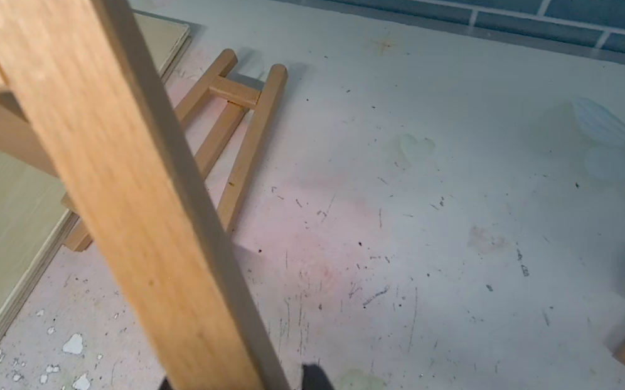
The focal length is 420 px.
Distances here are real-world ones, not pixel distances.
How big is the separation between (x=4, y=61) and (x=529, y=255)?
0.428 meters

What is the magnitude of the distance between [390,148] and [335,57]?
133 mm

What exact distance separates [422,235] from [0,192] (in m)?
0.473

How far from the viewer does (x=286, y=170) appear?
18.10 inches

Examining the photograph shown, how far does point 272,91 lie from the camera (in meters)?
0.461

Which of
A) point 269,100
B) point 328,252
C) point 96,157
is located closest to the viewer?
point 96,157

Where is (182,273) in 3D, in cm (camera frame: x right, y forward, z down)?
(-2.2, 6.8, 1.2)

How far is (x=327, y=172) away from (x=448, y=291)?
0.149 m

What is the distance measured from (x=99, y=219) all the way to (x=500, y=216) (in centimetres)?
41.4

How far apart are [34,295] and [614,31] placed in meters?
0.658

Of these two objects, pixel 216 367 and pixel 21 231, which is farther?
pixel 21 231

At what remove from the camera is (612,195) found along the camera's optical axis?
1.410 ft

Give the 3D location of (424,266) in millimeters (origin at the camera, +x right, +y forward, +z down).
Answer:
(94, 412, 57)

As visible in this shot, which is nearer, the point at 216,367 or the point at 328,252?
the point at 216,367

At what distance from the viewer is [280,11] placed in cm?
55.7

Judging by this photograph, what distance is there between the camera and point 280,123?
484 mm

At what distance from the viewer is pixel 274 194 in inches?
17.65

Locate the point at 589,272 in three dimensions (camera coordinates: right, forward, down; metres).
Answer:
(0.219, 0.405, 0.055)

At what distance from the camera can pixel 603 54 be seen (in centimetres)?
49.9

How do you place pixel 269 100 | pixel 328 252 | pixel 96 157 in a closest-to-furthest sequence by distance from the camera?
pixel 96 157 < pixel 328 252 < pixel 269 100

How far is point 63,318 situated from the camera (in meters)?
0.407

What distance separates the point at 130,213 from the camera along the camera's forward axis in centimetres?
6.3
